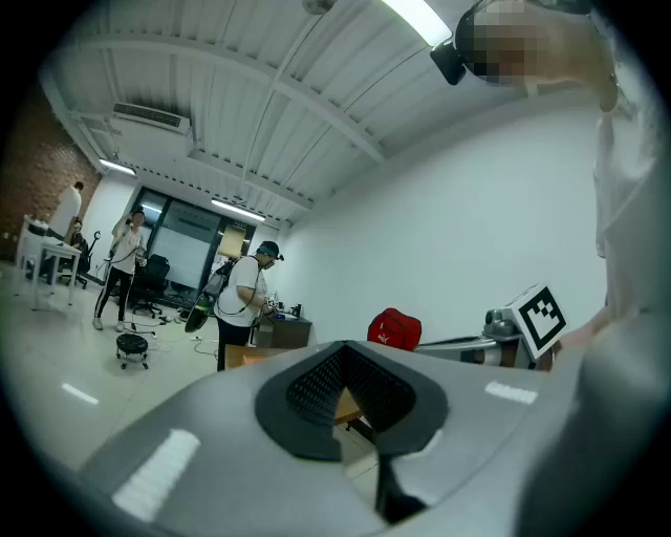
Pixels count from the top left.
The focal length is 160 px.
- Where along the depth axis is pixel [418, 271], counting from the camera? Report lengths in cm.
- Maybe 104.5 cm.
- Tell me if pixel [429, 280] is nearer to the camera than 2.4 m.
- Yes
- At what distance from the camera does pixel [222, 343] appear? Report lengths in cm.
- Close to 116.4 cm.
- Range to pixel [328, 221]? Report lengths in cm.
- I'd estimate 229.2 cm.
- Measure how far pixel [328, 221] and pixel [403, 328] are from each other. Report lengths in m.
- Best guess: 1.870 m.
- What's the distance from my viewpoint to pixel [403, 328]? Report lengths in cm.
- 80.5 cm from the camera.
